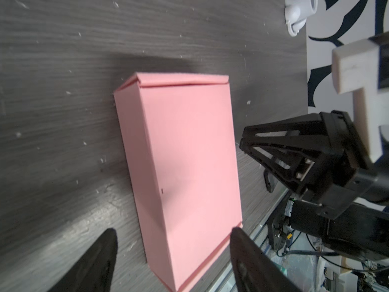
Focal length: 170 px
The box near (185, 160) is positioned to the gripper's right.
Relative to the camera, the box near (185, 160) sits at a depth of 128mm.
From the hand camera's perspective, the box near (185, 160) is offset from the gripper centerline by 19mm up.
